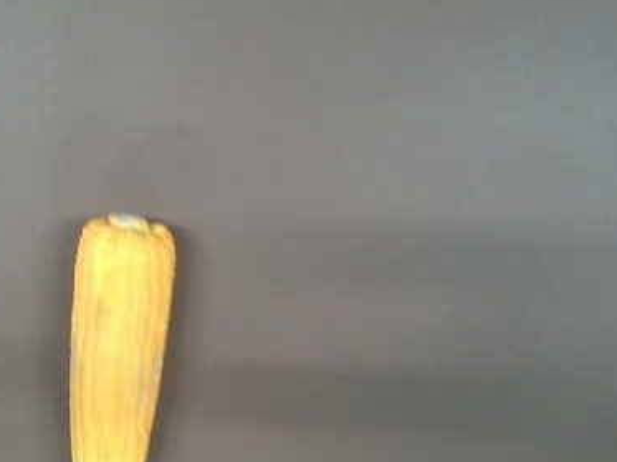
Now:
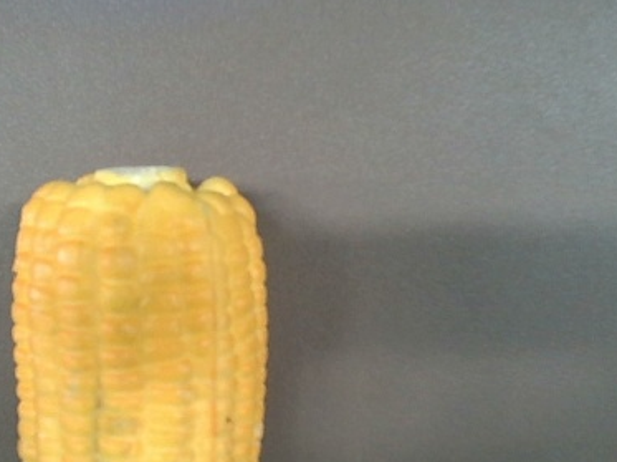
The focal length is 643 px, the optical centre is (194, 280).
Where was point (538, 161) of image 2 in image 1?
[299, 224]
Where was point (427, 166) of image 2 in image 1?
[253, 221]
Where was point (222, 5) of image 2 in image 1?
[172, 146]
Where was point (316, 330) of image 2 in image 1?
[201, 286]
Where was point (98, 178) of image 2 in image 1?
[110, 220]
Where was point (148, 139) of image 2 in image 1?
[136, 198]
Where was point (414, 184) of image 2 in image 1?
[247, 228]
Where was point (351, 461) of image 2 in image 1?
[211, 344]
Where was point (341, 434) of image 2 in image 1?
[208, 332]
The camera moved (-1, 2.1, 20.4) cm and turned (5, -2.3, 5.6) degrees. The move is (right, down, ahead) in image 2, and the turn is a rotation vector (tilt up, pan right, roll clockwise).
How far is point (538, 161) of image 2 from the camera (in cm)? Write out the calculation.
In image 1: (299, 224)
Lens distortion: small
Without the rotation = (299, 224) rotated by (-5, 2.3, -5.6) degrees = (322, 269)
Shift in x = 322 - 538 = -216 px
Pixels from centre = 322 - 194 = 128 px
Depth = (focal length * move right - pixels from centre * move ahead) / shift = (643 * (-1) - 128 * 20.4) / (-216) = (-643 - 2611.2) / (-216) = -3254.2 / (-216) = 15.1 cm
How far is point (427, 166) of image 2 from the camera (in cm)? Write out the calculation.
In image 1: (253, 221)
Lens distortion: small
Without the rotation = (253, 221) rotated by (-5, 2.3, -5.6) degrees = (275, 270)
Shift in x = 275 - 427 = -152 px
Pixels from centre = 275 - 194 = 81 px
Depth = (focal length * move right - pixels from centre * move ahead) / shift = (643 * (-1) - 81 * 20.4) / (-152) = (-643 - 1652.4) / (-152) = -2295.4 / (-152) = 15.1 cm
